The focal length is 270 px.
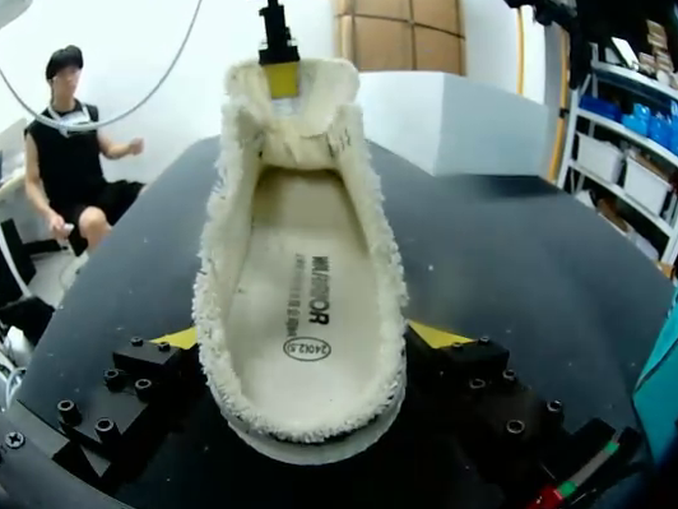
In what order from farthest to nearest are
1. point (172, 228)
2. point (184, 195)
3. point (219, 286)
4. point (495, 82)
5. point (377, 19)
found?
point (495, 82)
point (377, 19)
point (184, 195)
point (172, 228)
point (219, 286)

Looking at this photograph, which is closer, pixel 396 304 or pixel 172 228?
pixel 396 304

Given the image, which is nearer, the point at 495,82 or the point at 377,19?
the point at 377,19

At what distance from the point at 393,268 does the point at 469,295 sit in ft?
0.258

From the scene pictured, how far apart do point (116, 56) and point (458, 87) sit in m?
1.718

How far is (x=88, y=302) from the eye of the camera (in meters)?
0.123

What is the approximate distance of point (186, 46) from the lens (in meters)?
0.934

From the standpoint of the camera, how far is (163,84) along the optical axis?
40.09 inches

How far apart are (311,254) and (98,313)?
0.145 meters

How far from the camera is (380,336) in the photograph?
0.099 meters

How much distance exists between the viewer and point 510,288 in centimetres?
15.9

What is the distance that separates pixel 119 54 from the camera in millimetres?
794

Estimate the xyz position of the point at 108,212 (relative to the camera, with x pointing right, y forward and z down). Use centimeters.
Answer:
(-102.4, 87.5, -16.7)

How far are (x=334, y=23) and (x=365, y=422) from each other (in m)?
1.598

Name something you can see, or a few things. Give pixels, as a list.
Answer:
- cream fleece shoe tongue (287, 120)

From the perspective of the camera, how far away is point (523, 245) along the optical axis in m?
0.203

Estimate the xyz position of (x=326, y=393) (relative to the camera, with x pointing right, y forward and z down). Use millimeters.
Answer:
(-3, 80, 46)

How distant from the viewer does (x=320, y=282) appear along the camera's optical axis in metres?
0.121
